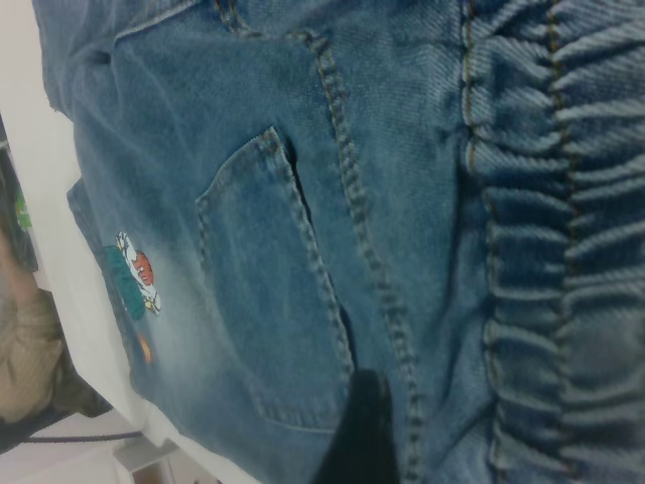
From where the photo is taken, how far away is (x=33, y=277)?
1970mm

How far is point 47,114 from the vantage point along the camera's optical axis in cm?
60.5

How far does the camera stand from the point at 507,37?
5.15 inches

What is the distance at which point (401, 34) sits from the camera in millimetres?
153

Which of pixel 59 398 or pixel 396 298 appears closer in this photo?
pixel 396 298

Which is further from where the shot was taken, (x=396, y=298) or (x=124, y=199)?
(x=124, y=199)

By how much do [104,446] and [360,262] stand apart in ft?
10.887

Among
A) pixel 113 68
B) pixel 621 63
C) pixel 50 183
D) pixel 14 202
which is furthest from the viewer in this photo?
pixel 14 202

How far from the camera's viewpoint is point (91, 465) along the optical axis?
3.160 metres

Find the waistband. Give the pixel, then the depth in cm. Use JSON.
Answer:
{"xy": [564, 252], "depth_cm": 13.2}

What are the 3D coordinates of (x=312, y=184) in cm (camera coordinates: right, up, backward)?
(-0.1, 2.2, -21.2)

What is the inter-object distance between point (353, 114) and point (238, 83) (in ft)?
0.208

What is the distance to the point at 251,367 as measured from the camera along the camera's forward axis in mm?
303

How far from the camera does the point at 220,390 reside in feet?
1.151

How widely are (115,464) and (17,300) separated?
5.226 feet

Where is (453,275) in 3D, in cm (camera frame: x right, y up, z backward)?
(3.6, -0.7, -16.3)

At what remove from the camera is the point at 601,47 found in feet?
0.381

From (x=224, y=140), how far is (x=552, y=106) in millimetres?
153
